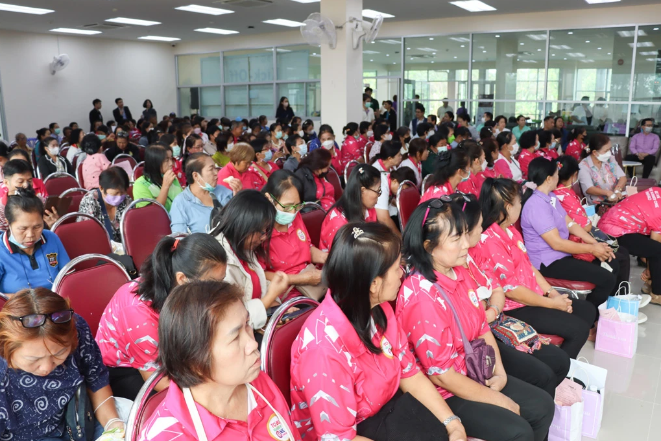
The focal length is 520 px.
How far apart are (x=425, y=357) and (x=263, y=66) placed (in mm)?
12798

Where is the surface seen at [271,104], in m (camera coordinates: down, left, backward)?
(-3.06, 1.55, -13.73)

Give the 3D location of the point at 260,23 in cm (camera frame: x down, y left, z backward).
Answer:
(-425, 151, -1126)

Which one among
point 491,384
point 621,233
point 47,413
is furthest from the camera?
point 621,233

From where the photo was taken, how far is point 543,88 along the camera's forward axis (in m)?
10.6

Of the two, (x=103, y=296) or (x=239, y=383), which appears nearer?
(x=239, y=383)

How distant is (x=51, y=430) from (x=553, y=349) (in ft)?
6.83

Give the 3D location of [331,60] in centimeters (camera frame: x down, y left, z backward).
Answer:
(-245, -1, -800)

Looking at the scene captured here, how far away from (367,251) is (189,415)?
2.22 ft

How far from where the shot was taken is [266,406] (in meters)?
1.30

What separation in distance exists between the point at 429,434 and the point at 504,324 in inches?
40.2

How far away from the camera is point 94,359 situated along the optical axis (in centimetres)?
168

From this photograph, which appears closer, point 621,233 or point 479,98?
point 621,233

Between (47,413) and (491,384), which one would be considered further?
(491,384)

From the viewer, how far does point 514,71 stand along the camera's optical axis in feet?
35.6

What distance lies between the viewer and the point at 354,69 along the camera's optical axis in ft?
26.7

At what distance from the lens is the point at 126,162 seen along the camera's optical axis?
6138mm

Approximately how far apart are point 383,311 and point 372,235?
0.27 metres

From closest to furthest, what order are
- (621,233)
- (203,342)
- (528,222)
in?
(203,342)
(528,222)
(621,233)

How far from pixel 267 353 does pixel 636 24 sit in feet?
34.8

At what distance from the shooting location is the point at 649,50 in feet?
31.6

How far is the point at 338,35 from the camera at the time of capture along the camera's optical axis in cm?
781

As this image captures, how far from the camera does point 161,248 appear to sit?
179 centimetres
